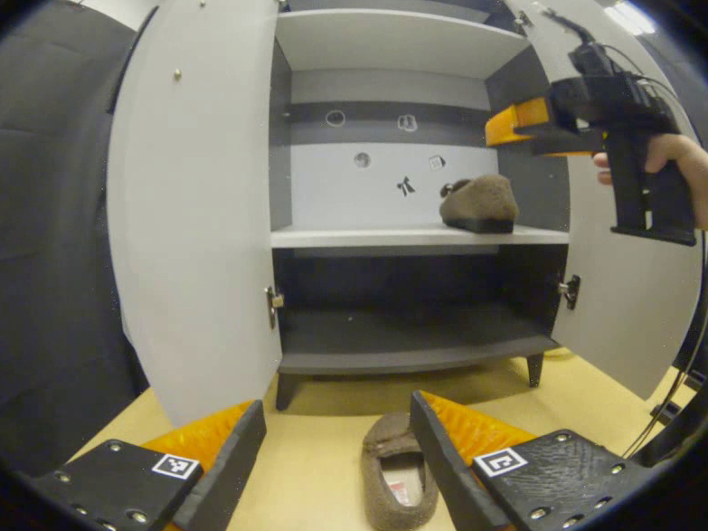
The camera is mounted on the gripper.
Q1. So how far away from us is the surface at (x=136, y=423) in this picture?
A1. 310 mm.

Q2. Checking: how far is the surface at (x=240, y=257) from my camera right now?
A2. 275 mm.

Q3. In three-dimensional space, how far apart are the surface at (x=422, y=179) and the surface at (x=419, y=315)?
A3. 362 mm.

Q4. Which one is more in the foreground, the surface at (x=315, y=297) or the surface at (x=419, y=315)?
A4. The surface at (x=419, y=315).

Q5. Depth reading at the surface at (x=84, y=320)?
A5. 596 mm.

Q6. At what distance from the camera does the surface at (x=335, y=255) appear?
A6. 659 mm.

